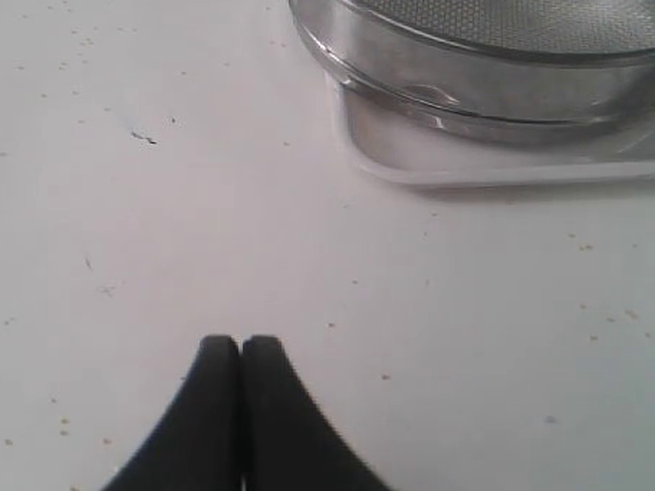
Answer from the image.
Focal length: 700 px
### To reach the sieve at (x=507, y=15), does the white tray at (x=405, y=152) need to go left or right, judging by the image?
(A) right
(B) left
A

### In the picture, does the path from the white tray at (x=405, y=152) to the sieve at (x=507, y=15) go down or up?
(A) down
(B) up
B

